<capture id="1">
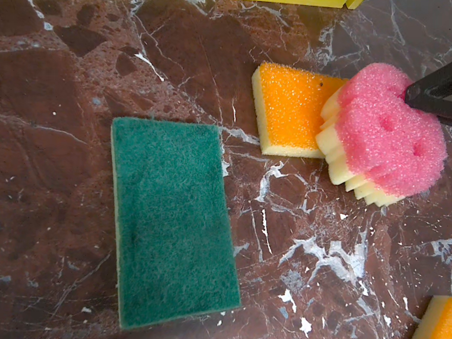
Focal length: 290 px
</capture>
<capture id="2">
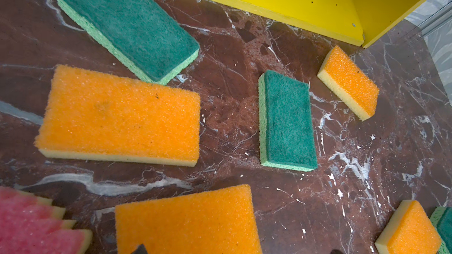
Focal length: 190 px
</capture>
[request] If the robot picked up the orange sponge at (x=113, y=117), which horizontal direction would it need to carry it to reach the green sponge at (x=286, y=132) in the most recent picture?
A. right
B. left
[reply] A
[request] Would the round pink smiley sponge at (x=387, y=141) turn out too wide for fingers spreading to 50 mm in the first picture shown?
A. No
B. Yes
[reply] B
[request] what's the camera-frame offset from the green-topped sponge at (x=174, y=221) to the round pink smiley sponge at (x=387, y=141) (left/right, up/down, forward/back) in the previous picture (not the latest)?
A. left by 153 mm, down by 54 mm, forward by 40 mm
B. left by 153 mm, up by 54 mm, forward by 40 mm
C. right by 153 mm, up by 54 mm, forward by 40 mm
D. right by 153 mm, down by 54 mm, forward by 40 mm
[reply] C
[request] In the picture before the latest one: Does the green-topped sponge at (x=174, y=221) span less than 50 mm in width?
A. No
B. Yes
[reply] A
